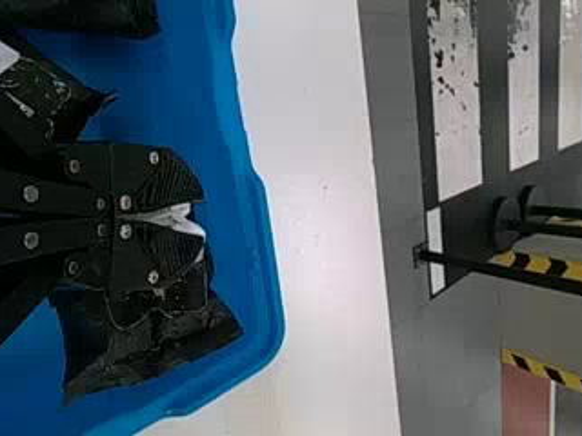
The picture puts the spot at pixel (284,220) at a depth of 34.1 cm.
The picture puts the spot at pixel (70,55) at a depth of 24.7 cm.
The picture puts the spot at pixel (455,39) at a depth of 171.6 cm.
